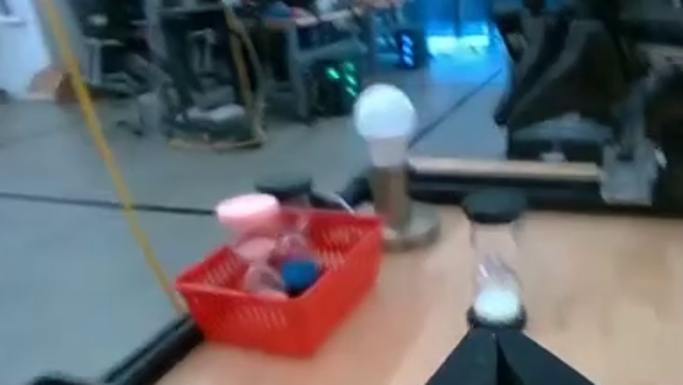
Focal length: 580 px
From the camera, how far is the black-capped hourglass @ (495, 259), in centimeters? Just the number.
39.5
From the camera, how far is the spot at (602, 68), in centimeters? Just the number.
35.6
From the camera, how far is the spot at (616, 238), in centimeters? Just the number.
52.4
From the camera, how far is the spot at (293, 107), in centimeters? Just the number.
442.0
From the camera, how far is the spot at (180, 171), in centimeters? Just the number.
374.8
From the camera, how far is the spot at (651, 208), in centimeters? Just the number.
55.8
